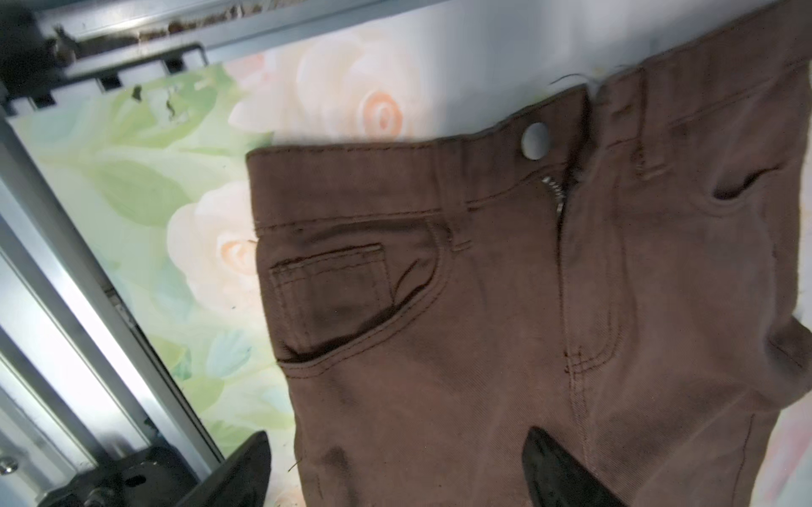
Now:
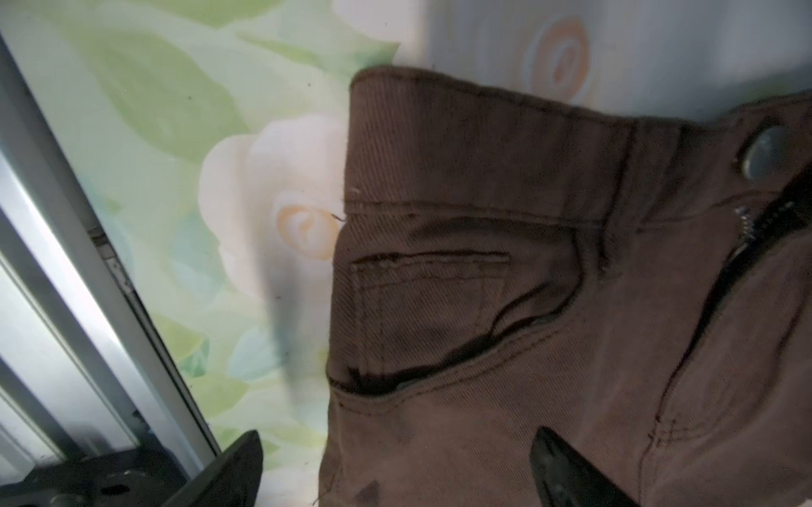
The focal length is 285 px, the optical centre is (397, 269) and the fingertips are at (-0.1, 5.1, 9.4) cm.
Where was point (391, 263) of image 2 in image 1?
[296, 264]
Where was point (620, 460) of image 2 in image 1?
[553, 400]
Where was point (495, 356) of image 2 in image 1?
[399, 321]
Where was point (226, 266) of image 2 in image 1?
[193, 291]
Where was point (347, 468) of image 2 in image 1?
[305, 430]
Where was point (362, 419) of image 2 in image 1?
[302, 382]
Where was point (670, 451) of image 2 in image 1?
[588, 382]
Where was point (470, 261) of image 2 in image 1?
[353, 253]
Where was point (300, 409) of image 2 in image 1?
[268, 395]
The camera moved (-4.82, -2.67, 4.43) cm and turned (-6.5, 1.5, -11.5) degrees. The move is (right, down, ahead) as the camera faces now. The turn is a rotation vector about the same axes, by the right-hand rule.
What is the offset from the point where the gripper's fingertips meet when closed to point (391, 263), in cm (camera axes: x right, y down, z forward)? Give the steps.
In image 1: (296, 264)
Lens distortion: small
Without the rotation = (296, 264) rotated by (6.5, -1.5, 11.5) degrees = (293, 210)
Disparity in x = 293 - 391 = -98 px
Pixels from centre = 293 - 397 = -104 px
Depth = (focal length × move right - pixels from centre × move ahead) / disparity = (285 × (-4.82) - (-104) × 4.43) / (-98) = (-1373.7 - (-460.72)) / (-98) = -912.98 / (-98) = 9.3 cm
Right of the camera = (x - centre x) × depth / focal length = (391 - 397) × 9.3 / 285 = -0.2 cm
Down from the camera = (y - centre y) × depth / focal length = (263 - 269) × 9.3 / 285 = -0.2 cm
From the fingertips = (right, down, depth) - fingertips = (-0.2, -0.2, 9.3) - (-0.1, 5.1, 9.4) = (-0.1, -5.3, -0.1) cm
Would the fingertips close on that exact spot? no
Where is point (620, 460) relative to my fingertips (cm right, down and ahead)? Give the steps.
In image 1: (553, 400)
Lens distortion: small
Without the rotation = (553, 400) rotated by (6.5, -1.5, 11.5) degrees = (512, 387)
Disparity in x = 512 - 620 = -108 px
Pixels from centre = 512 - 397 = 115 px
Depth = (focal length × move right - pixels from centre × move ahead) / disparity = (285 × (-4.82) - 115 × 4.43) / (-108) = (-1373.7 - 509.45) / (-108) = -1883.15 / (-108) = 17.4 cm
Right of the camera ≈ 13.7 cm
Down from the camera ≈ 10.9 cm
From the fingertips = (right, down, depth) - fingertips = (13.7, 10.9, 17.4) - (-0.1, 5.1, 9.4) = (13.8, 5.8, 8.0) cm
Would the fingertips close on that exact spot? no
